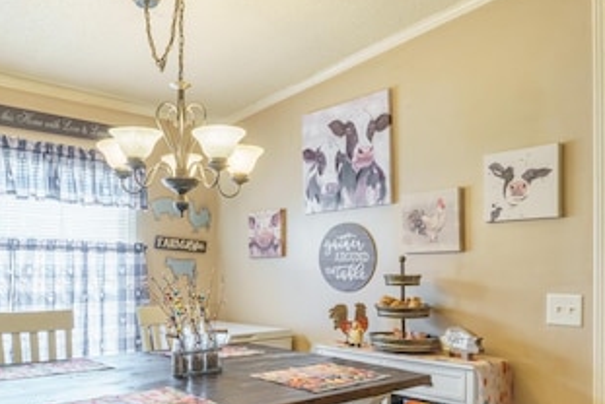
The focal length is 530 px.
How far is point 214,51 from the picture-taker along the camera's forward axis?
322 centimetres

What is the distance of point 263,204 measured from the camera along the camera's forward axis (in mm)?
3964

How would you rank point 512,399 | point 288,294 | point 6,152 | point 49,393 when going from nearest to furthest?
point 49,393 → point 512,399 → point 6,152 → point 288,294

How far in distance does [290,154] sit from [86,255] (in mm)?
1578

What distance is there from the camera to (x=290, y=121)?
3873mm

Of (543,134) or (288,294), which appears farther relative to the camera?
(288,294)

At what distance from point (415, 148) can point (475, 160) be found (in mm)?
355

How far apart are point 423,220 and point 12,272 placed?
2.43 meters

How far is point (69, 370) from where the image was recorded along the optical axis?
78.8 inches

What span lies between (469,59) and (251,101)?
165cm

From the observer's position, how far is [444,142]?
3020 mm

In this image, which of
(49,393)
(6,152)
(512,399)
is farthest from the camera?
(6,152)

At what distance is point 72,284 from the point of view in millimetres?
3266

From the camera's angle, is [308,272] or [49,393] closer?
[49,393]

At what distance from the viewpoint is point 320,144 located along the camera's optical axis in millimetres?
3606

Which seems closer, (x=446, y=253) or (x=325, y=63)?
(x=446, y=253)

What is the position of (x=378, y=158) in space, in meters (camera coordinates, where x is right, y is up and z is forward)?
(0.41, 0.23, 3.27)

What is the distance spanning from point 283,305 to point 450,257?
131 cm

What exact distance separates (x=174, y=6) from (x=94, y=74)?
963 mm

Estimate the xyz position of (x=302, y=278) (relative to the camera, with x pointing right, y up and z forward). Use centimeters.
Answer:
(-2, -54, 366)

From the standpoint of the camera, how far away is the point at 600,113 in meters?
2.53

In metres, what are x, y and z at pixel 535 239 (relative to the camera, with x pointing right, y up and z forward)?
(1.04, -0.20, 2.64)

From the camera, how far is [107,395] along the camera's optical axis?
1.61m
